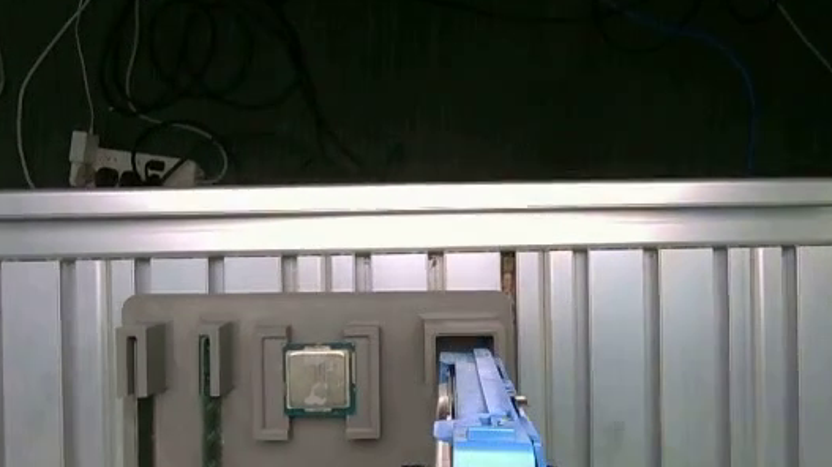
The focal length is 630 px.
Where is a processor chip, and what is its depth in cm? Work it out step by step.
Location: (316, 369)
Edge pixels: (284, 380), (354, 380)
Size in pixels = 354 - 284 = 70 px
Actual size ≈ 3.6 cm
Distance from the camera = focal length · actual size / size in pixels = 630 · 3.6 / 70 = 32.4 cm
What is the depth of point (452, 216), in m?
0.34
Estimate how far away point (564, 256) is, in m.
0.35
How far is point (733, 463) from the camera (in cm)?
35.0
